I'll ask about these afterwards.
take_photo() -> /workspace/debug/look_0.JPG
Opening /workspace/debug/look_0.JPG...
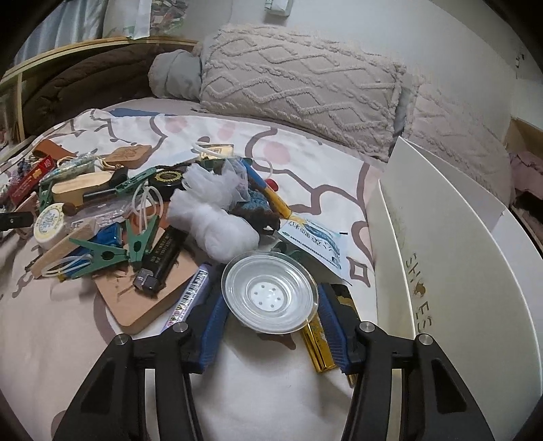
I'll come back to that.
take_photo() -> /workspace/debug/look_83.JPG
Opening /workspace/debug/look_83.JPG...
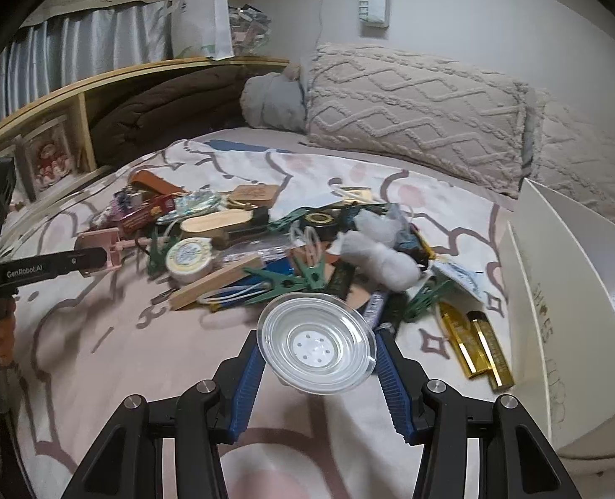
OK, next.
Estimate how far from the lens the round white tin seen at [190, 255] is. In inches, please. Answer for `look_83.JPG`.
Around 9.7 inches.
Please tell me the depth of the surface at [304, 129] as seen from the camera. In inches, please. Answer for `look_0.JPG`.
Around 23.2 inches.
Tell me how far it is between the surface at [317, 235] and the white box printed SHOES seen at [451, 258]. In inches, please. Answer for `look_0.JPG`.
Around 4.6 inches.
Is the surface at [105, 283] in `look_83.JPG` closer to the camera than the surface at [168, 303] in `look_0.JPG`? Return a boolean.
False
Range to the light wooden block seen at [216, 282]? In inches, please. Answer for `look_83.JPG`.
Around 8.6 inches.
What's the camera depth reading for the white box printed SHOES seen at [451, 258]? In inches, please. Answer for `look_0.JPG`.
Around 3.5 inches.
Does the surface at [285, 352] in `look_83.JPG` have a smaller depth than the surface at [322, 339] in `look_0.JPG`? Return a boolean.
True
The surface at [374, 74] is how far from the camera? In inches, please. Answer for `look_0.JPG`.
Around 18.0 inches.
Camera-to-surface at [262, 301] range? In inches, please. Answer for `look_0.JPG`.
Around 4.1 inches.
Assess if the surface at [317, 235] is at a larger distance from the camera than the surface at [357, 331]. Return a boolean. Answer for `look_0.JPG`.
True
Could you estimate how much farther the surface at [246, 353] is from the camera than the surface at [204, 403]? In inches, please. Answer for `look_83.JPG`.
Around 1.1 inches.
